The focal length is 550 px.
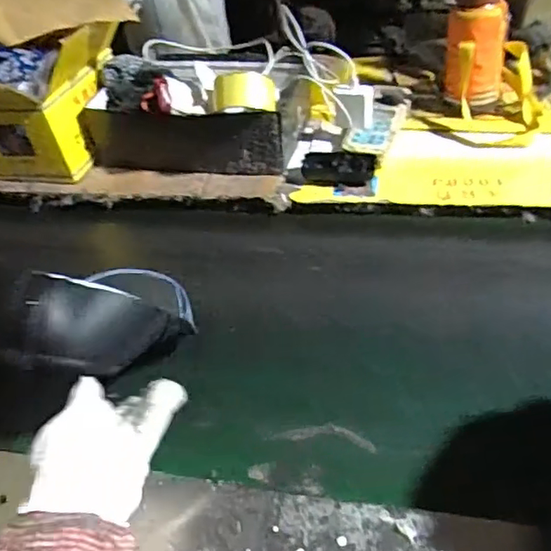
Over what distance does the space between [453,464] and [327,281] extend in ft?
0.940

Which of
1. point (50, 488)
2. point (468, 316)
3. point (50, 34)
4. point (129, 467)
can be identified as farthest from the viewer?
point (50, 34)

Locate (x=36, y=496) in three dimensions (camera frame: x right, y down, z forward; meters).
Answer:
(-0.163, 0.151, 0.368)

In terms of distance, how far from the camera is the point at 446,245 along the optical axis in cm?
73.9

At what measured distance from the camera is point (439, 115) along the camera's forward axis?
946 mm

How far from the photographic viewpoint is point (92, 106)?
88.6cm

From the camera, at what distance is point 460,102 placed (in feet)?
2.873

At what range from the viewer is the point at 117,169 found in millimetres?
926

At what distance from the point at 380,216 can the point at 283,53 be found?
32.9 centimetres

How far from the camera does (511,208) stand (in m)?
0.756

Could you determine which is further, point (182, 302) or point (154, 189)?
point (154, 189)

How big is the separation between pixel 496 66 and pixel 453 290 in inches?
17.14

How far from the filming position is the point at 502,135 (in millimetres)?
856

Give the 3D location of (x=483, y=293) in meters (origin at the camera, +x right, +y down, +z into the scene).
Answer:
(0.258, 0.023, 0.674)

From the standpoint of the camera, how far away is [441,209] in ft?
2.546

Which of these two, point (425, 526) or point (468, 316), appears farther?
point (468, 316)

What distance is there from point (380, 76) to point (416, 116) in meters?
0.162

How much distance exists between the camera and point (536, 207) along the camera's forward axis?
2.449 feet

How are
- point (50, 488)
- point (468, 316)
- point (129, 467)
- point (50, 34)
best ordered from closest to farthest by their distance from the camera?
point (50, 488) < point (129, 467) < point (468, 316) < point (50, 34)

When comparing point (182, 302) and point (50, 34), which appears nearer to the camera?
point (182, 302)

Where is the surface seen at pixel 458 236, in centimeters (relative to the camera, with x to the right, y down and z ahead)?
(24.9, -5.3, 74.7)

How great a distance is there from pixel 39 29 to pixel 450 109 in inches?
24.97

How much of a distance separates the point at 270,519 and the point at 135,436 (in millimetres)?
135
